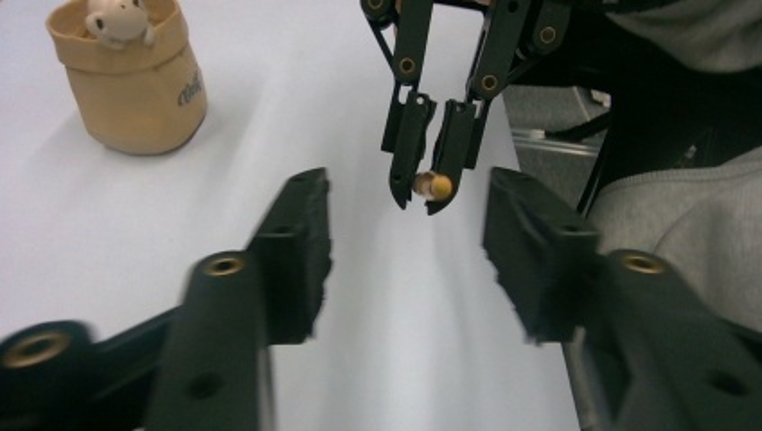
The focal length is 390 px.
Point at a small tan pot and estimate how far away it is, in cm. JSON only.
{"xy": [135, 85], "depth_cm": 23.2}
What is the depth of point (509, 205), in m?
0.097
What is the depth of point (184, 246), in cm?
22.4
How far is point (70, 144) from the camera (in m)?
0.271
